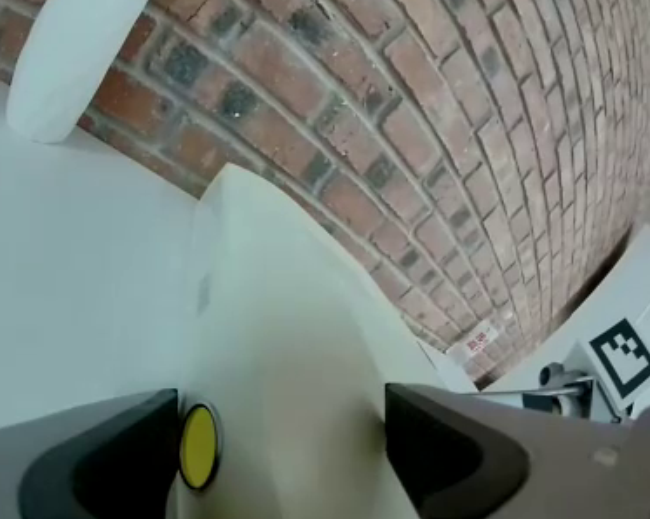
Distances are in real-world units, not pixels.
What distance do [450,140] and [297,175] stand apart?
232mm

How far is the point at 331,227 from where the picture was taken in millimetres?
376

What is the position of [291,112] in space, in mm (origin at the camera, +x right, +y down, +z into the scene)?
(-33, -163, 268)

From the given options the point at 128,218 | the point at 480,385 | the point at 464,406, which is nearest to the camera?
the point at 464,406

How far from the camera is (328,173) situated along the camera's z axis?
325 mm

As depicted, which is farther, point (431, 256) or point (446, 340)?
point (446, 340)

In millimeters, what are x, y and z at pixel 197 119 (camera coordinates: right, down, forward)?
(-129, -149, 237)

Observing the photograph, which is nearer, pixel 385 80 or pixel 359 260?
pixel 385 80

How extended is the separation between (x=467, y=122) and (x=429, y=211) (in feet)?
0.485

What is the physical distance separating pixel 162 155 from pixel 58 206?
0.456 feet

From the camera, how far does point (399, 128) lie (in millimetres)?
320

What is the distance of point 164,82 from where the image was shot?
0.203 m

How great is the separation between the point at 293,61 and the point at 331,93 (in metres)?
0.055

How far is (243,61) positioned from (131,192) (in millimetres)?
170

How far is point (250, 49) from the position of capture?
0.215 meters

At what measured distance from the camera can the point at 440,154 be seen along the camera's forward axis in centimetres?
36.2

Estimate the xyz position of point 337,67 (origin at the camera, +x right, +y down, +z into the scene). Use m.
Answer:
(0.018, -0.210, 0.253)

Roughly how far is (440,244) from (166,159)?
1.501ft

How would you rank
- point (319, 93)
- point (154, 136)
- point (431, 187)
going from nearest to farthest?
1. point (154, 136)
2. point (319, 93)
3. point (431, 187)

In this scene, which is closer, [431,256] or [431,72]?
[431,72]

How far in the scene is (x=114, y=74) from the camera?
17.7cm

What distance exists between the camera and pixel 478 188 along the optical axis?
0.429m

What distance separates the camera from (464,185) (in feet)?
1.358
